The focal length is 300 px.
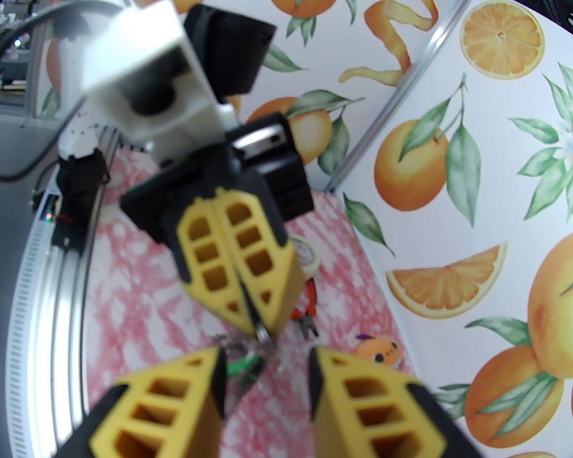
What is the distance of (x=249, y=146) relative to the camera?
15.3cm

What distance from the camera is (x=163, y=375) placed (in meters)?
0.07

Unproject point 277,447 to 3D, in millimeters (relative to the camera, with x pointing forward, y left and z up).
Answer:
(361, -14, -369)

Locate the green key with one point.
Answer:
(243, 367)

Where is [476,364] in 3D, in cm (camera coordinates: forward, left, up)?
(47.5, -47.3, -33.7)

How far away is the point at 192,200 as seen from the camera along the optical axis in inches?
5.44

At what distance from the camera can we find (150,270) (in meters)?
0.50

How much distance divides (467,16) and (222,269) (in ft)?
3.24

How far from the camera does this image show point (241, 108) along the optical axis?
77.4cm

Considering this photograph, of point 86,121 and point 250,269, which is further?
point 86,121

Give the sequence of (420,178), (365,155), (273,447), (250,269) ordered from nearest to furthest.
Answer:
(250,269) → (273,447) → (420,178) → (365,155)

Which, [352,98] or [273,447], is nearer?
[273,447]

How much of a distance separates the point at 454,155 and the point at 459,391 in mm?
591

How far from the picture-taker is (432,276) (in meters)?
0.66

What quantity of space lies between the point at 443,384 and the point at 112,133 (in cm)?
106.9

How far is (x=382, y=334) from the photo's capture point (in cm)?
64.2

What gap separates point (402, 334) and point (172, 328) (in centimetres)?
58.2

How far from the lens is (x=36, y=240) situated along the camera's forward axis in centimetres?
40.6
